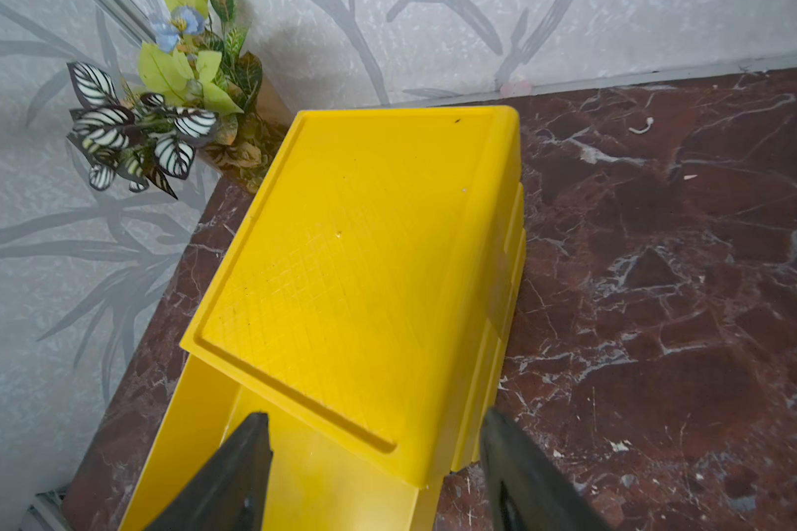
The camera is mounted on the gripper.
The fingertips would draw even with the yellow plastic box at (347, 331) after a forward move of 86 millimeters.
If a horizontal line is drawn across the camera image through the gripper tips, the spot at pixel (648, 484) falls below it.
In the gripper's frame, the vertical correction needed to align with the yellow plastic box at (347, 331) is 43 millimeters down.
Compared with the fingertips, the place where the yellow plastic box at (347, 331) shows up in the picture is higher.
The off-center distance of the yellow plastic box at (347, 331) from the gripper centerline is 17 millimeters left.
